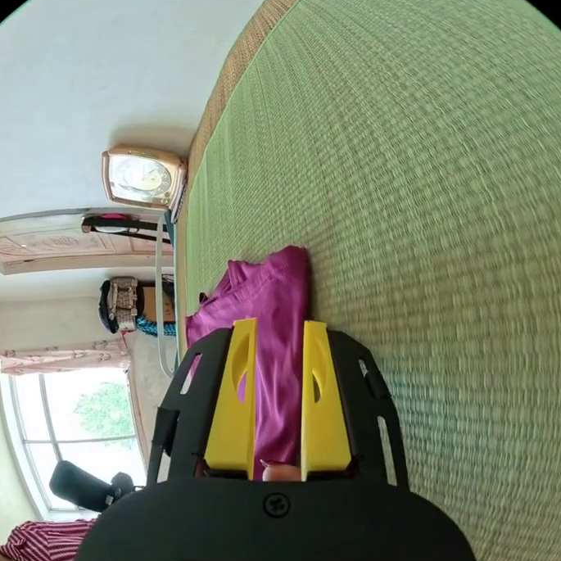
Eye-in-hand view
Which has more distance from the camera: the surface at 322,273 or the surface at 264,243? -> The surface at 264,243
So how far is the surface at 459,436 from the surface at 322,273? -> 154mm
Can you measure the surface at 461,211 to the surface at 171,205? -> 1281mm
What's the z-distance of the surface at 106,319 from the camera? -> 1964mm
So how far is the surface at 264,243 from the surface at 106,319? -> 2482mm
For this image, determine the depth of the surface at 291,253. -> 206mm
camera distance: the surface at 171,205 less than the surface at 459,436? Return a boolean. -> False
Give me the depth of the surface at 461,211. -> 100mm
